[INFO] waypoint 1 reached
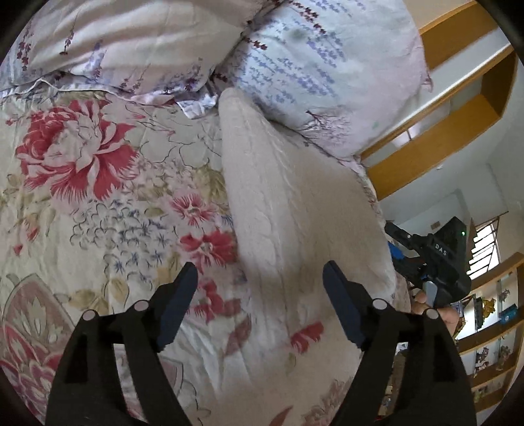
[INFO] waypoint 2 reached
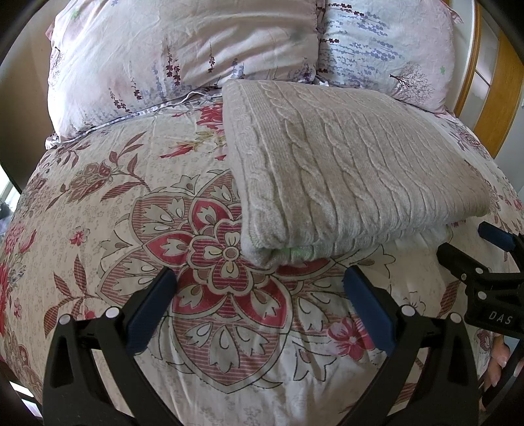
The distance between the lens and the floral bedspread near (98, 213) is 0.143 m.
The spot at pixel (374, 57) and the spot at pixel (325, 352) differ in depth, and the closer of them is the spot at pixel (325, 352).
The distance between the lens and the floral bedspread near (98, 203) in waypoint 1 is 0.103 m.
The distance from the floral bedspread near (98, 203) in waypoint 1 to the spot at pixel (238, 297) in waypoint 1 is 0.124 m.
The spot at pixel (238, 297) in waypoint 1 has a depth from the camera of 0.145 m.
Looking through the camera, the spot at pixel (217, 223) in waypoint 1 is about 0.167 m away.
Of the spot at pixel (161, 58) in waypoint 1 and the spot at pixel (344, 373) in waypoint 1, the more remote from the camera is the spot at pixel (344, 373) in waypoint 1.
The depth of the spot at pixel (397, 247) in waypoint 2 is 0.121 m.
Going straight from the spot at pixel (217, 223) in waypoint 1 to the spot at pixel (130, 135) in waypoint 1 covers 0.114 m.
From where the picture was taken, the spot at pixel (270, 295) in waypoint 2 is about 0.106 m away.
